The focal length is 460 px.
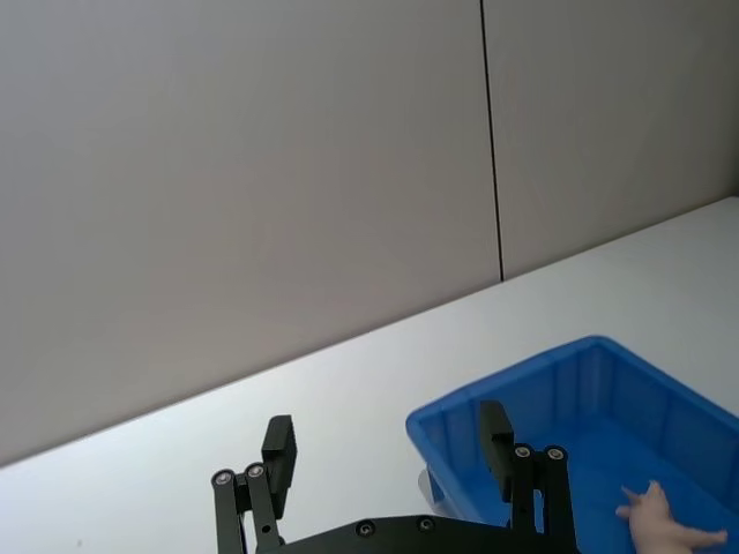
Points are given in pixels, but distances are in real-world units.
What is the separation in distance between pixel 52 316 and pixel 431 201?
40.4 cm

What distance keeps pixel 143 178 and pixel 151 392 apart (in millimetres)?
227

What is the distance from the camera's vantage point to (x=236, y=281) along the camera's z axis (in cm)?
47.9

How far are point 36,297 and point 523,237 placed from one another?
0.55 meters

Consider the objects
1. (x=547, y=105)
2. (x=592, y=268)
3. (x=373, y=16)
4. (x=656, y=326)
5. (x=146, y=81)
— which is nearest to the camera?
(x=146, y=81)

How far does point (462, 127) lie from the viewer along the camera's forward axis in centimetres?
51.5

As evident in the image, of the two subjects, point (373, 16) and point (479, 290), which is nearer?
point (373, 16)

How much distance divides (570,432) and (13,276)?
19.50 inches

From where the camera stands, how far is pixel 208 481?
388 millimetres

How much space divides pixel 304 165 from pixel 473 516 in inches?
13.72

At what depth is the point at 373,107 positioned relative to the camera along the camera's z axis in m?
0.47

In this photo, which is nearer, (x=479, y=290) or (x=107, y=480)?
(x=107, y=480)

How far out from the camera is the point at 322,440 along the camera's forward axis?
411 mm

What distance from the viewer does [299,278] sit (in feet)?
1.66

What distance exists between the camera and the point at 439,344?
0.51m

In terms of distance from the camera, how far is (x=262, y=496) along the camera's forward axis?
146mm

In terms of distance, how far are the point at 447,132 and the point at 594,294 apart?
260 mm

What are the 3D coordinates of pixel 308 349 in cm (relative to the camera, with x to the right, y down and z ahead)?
(-7.4, 9.3, 53.7)

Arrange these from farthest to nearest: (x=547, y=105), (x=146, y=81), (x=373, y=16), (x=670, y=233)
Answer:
(x=670, y=233) > (x=547, y=105) > (x=373, y=16) > (x=146, y=81)

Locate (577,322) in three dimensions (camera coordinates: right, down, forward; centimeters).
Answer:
(22.7, 5.8, 49.8)

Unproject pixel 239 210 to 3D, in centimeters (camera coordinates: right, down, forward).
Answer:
(-13.2, -6.0, 45.6)

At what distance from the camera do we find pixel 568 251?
2.093ft

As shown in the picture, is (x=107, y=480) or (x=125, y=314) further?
(x=125, y=314)
